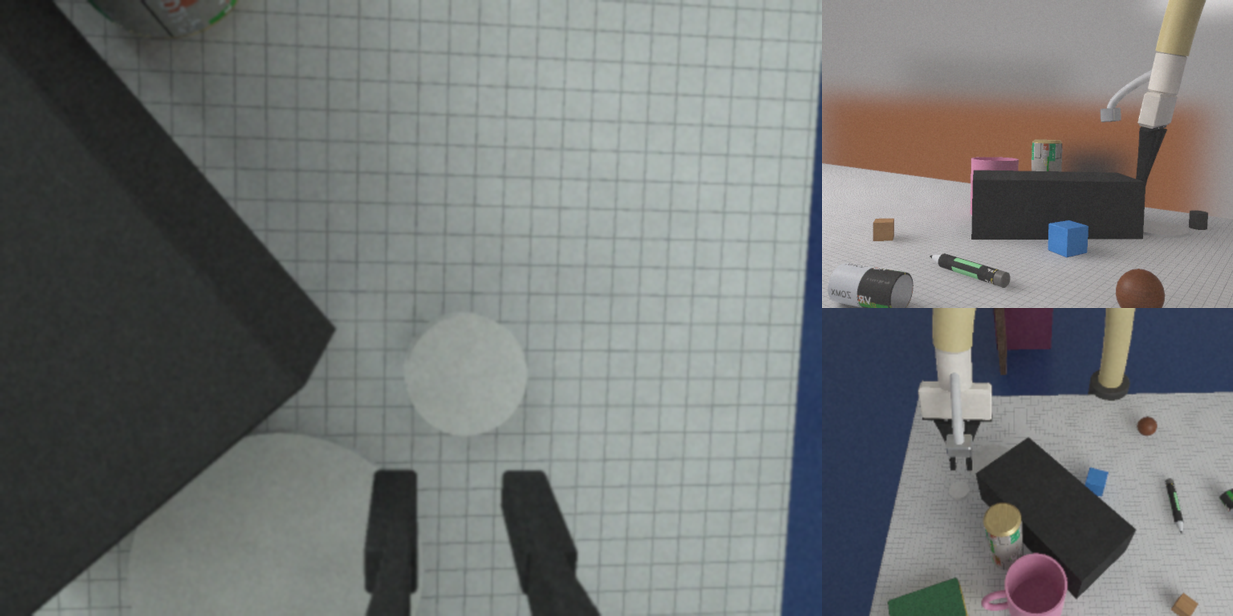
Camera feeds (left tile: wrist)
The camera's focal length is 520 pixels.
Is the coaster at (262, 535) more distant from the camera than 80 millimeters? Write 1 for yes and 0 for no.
1
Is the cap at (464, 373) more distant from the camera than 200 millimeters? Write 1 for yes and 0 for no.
0
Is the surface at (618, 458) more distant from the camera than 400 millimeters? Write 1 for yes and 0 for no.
0
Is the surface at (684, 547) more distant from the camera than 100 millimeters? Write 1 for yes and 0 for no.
1
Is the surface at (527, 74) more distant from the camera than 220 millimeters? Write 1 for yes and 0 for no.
0
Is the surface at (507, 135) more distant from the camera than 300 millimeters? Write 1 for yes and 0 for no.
0
